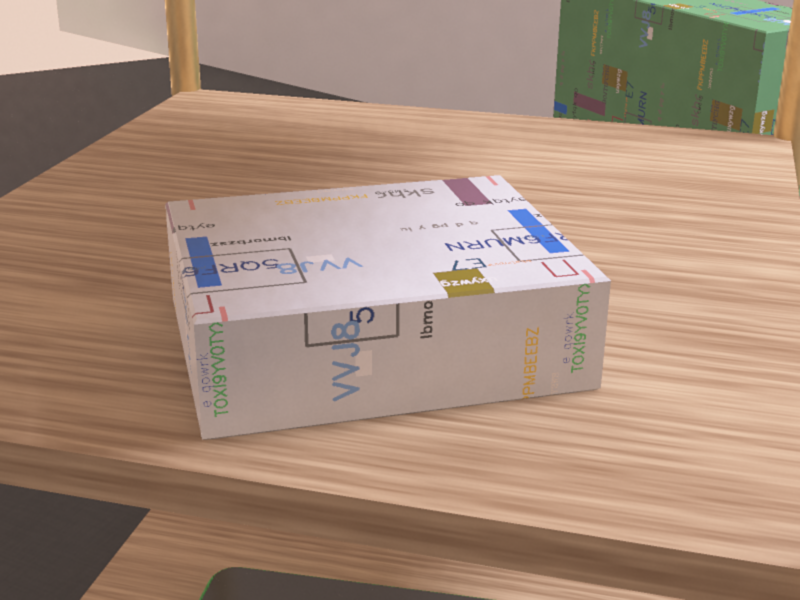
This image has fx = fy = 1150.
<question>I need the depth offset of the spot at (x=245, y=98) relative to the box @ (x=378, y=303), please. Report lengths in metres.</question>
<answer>0.260m</answer>
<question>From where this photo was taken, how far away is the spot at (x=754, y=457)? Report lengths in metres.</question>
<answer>0.249m</answer>
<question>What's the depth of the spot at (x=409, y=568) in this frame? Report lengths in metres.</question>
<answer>0.502m</answer>
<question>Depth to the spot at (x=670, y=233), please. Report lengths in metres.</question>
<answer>0.368m</answer>
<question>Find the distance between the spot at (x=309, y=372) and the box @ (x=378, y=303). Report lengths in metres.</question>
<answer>0.021m</answer>
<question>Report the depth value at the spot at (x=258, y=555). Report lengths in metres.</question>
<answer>0.510m</answer>
